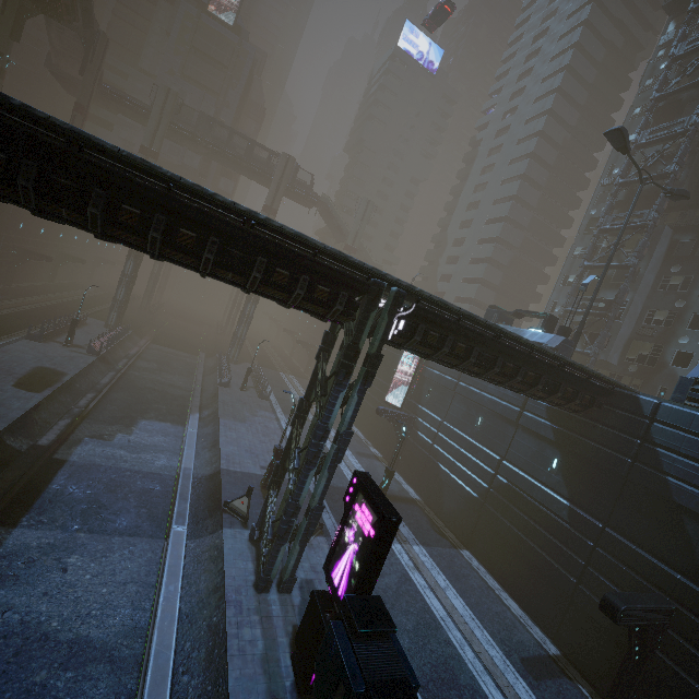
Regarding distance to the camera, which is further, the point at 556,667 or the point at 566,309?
the point at 566,309

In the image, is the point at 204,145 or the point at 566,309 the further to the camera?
the point at 204,145

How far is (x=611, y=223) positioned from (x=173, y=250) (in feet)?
123

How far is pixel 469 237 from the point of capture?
53.8 metres

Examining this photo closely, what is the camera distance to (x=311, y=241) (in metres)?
9.44

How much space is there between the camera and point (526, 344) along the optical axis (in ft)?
47.6

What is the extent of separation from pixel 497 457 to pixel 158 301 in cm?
6606

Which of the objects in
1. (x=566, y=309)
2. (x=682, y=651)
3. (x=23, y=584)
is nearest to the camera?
(x=23, y=584)

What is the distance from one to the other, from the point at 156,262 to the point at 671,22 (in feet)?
230

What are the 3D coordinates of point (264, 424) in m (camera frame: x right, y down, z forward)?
(-7.00, 6.19, 28.92)

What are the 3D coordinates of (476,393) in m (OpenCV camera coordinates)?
(8.81, 3.06, 24.20)

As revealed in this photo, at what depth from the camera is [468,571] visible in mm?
19000

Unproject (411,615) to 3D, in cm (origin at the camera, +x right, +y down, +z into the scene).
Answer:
(254, 1097, 1441)

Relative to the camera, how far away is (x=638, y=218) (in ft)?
97.9

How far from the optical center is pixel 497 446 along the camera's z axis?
21.7 meters

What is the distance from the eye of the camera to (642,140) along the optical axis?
31484mm

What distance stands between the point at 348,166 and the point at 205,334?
4655 cm

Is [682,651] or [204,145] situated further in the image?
[204,145]

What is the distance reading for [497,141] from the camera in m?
54.8

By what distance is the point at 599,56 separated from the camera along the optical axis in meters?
47.8

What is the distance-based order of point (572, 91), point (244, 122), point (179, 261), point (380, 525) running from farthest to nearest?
point (244, 122), point (572, 91), point (179, 261), point (380, 525)

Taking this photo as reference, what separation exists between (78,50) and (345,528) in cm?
5826

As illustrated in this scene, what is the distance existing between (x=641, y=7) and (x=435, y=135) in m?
34.2
